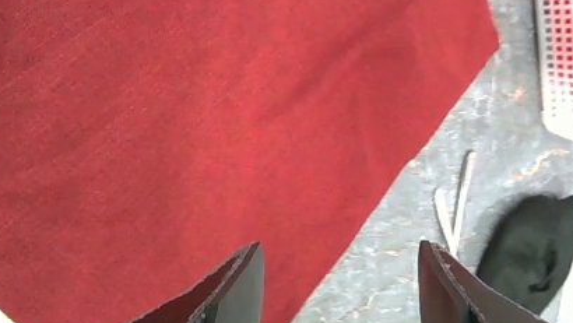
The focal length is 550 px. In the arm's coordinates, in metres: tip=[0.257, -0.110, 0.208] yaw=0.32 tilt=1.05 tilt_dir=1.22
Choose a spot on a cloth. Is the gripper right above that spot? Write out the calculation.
Cloth: at (167, 62)
Spot straight below the gripper: (63, 188)
Gap right in the picture ≈ 0.062 m
Gap up in the picture ≈ 0.068 m
Picture right, in the arm's axes = (cos(yaw), sin(yaw)) = (cos(0.32), sin(0.32)) = (0.949, 0.315)
Picture up, in the arm's axes = (-sin(yaw), cos(yaw)) = (-0.315, 0.949)
Move = gap right × picture right + gap up × picture up = 0.062 × (0.949, 0.315) + 0.068 × (-0.315, 0.949) = (0.037, 0.084) m
Goal = tip + move = (0.257, -0.110) + (0.037, 0.084) = (0.294, -0.026) m
Distance to move = √(0.037² + 0.084²) = 0.092 m
Lined up (within 0.02 m)? 0.092 ≥ 0.02, so no
